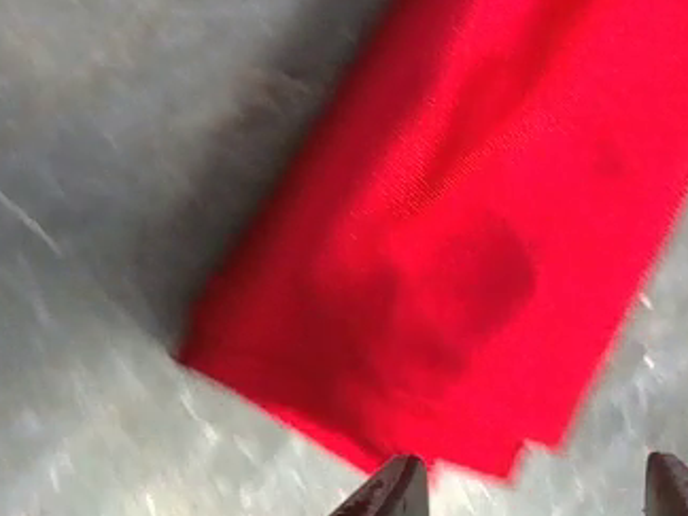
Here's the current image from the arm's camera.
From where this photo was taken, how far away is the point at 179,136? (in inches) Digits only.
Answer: 6.0
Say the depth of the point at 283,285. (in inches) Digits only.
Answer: 5.9
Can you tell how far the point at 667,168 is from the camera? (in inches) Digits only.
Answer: 7.3
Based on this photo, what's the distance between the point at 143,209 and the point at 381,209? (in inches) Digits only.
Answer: 1.4
